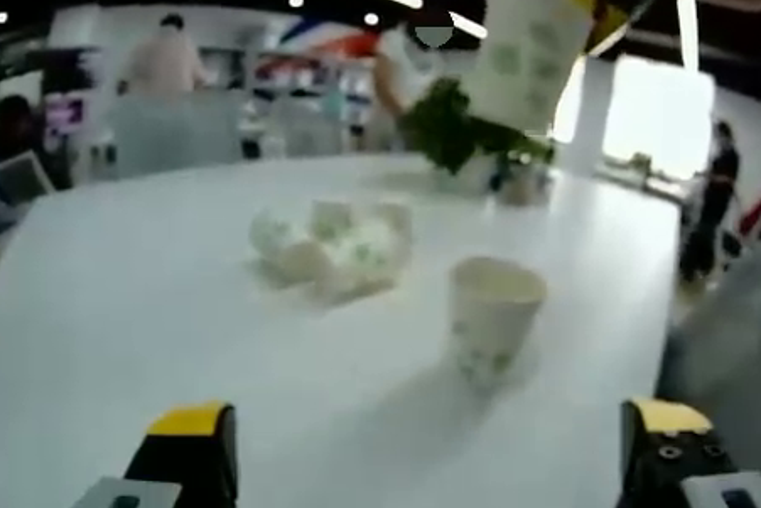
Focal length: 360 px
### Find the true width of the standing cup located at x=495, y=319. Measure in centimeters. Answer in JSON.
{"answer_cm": 5.8}

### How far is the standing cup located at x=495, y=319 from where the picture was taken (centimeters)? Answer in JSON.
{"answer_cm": 23.1}

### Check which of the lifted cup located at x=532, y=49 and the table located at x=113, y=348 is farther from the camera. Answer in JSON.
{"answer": "table"}

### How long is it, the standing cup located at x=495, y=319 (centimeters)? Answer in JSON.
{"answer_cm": 9.4}

